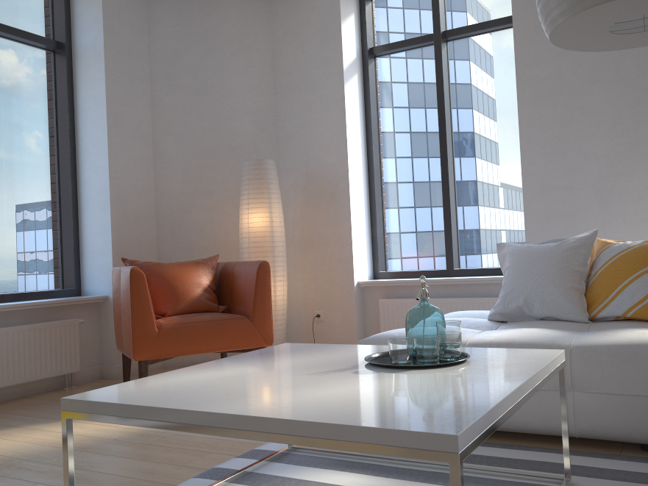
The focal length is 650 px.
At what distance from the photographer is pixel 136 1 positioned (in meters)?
5.03

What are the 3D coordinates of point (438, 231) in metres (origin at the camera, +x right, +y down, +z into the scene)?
(0.90, -0.09, 5.16)

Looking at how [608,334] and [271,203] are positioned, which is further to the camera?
[271,203]

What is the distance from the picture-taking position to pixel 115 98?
4793mm

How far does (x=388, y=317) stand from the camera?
4909mm

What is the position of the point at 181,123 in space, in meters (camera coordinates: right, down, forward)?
(-1.13, -0.95, 5.16)

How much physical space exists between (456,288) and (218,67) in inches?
101

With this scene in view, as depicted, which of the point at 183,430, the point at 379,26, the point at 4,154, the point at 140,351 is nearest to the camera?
the point at 183,430

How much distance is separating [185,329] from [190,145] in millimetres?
1874

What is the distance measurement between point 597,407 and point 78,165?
393cm

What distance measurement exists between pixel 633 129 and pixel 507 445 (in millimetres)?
2409

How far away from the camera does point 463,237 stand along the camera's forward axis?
5.05 meters

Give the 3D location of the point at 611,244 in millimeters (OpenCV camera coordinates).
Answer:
(1391, 7, 3158)

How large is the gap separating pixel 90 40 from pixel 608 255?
3.83 m

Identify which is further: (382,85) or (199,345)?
(382,85)

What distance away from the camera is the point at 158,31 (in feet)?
16.9

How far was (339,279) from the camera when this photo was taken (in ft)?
16.6

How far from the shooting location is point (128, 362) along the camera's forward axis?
14.2ft

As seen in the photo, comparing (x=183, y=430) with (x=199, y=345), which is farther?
(x=199, y=345)

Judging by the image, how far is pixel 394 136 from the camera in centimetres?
534

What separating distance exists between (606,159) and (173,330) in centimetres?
287

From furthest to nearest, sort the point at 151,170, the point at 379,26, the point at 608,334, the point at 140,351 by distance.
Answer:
1. the point at 379,26
2. the point at 151,170
3. the point at 140,351
4. the point at 608,334

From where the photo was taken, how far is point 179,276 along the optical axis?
4201 mm
